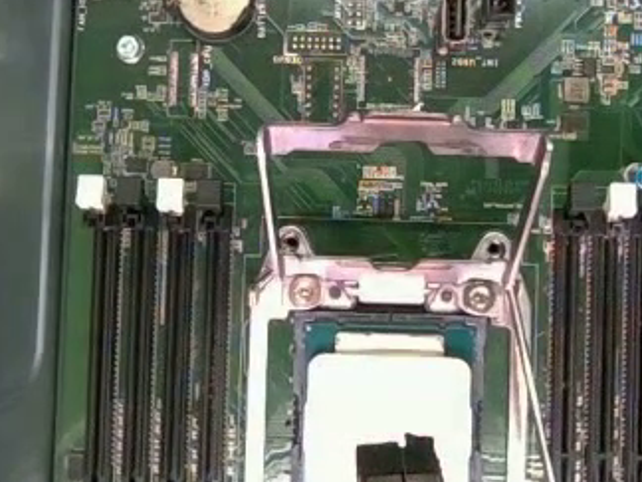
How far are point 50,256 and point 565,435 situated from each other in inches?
5.75

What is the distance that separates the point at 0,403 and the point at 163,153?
7.4 cm

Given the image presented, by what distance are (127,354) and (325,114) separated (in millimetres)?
84

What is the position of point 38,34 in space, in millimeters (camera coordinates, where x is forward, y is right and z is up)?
(201, -73, 53)

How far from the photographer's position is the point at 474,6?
0.210 meters

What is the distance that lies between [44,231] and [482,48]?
0.419 ft

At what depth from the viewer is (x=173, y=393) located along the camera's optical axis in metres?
0.218

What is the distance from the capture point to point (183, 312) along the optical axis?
0.706 ft

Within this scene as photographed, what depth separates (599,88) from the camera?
0.689 ft

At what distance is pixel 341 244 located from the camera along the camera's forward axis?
0.216m

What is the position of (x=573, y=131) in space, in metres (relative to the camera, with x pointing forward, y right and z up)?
(0.211, 0.069, 0.030)

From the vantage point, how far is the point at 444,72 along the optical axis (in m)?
0.212

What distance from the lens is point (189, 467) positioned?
8.69 inches

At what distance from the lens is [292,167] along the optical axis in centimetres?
21.6
